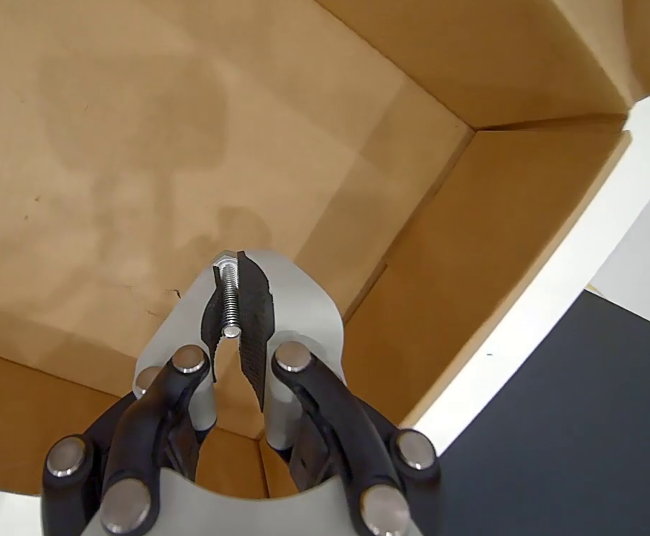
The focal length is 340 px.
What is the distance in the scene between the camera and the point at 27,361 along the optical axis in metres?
0.139

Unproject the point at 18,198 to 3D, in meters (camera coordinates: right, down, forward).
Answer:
(-0.126, -0.029, 0.117)

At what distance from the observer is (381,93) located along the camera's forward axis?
149 millimetres

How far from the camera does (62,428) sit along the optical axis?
128 millimetres

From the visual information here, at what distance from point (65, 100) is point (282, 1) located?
0.091 metres

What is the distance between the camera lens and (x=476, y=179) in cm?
15.4

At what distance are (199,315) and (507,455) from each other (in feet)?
2.796

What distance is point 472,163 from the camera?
0.524ft

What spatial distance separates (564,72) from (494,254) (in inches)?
2.34

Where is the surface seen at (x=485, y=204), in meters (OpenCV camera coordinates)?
(0.061, -0.025, 0.145)

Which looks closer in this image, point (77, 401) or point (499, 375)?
point (77, 401)

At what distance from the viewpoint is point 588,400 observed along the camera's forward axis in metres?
0.724

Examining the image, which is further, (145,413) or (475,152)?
(475,152)

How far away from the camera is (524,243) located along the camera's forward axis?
0.126m

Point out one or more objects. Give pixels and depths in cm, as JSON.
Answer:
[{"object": "threaded steel bolt", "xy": [229, 306], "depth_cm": 11.9}]

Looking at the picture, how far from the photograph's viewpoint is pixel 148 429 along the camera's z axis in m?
0.064

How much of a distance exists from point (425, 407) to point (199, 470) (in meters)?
0.113

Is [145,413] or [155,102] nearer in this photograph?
[145,413]
